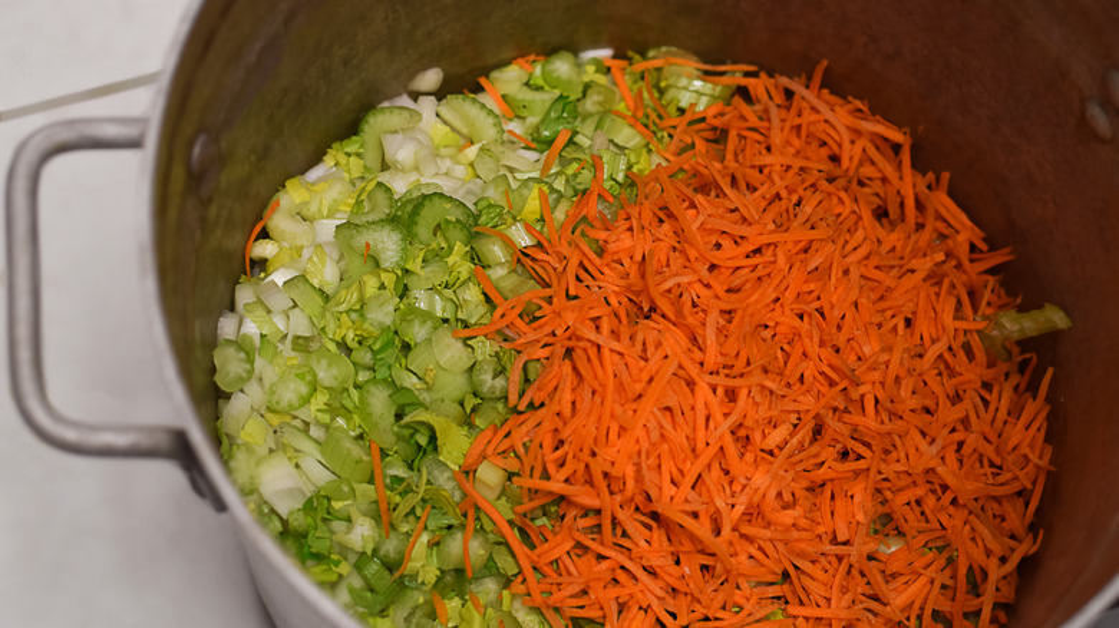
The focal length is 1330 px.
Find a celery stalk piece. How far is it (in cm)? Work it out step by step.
Location: (1022, 326)
Endpoints: (980, 339), (1066, 314)
Size in the image = sqrt((1066 - 980)**2 + (339 - 314)**2) = 90 px
Physical size ~ 3.5 cm
Distance = focal length * physical size / size in the image = 1330 * 3.5 / 90 = 51.7 cm
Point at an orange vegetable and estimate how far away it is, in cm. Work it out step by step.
Location: (380, 488)
Endpoints: (372, 440), (388, 536)
Size in the image = sqrt((388 - 372)**2 + (536 - 440)**2) = 97 px
Physical size ~ 3.4 cm
Distance = focal length * physical size / size in the image = 1330 * 3.4 / 97 = 46.6 cm
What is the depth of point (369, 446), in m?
0.483
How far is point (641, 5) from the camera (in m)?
0.550
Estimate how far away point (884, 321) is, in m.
0.503
